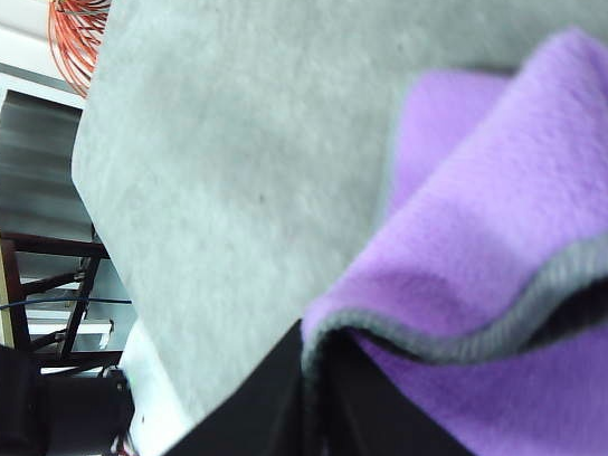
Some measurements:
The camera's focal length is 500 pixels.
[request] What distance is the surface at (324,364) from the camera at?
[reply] approximately 0.102 m
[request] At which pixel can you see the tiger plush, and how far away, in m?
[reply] not in frame
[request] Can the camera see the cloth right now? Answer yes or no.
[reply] yes
